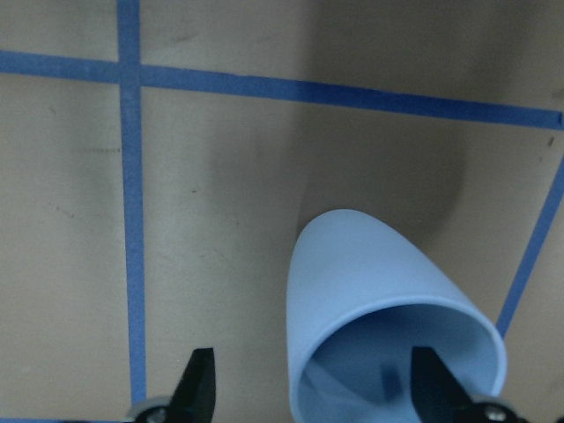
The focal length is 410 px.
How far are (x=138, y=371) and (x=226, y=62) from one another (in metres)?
0.202

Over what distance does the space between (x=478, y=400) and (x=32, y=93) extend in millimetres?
221

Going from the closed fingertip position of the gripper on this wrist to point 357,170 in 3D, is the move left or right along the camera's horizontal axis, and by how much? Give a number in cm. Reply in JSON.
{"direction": "right", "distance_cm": 2.7}

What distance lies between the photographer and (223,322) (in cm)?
25.5

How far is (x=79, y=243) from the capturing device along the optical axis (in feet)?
0.739

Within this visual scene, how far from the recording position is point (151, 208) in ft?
0.723

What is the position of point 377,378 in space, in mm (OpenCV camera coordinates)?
(43, 78, 190)

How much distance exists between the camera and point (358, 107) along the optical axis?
207 mm

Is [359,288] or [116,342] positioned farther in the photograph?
[116,342]

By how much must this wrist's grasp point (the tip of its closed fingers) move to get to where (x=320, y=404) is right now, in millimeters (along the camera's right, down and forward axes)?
(2, 21, 6)

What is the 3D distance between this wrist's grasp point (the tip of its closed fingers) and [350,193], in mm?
97

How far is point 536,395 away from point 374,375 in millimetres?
196

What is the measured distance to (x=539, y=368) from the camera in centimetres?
29.4

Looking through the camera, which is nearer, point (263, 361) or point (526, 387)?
point (263, 361)

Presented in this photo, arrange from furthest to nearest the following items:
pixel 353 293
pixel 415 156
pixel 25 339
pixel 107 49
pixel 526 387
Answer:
pixel 526 387, pixel 25 339, pixel 415 156, pixel 107 49, pixel 353 293

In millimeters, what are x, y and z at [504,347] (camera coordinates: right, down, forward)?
(152, 95, 283)

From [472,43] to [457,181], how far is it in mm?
71

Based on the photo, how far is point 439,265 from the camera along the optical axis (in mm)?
250

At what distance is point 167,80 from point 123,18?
0.032 metres

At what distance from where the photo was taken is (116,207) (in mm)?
219

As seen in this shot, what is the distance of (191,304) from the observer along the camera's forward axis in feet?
0.813

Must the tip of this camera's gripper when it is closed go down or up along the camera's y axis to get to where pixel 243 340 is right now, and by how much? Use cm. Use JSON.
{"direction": "down", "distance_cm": 2.5}

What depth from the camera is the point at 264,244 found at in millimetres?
235

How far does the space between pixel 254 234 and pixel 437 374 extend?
0.421ft

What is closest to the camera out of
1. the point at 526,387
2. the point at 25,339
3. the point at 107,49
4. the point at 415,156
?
the point at 107,49

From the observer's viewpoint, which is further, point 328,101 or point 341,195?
point 341,195

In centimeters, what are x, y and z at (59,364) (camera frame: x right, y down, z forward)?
(-14.4, 9.8, 25.8)
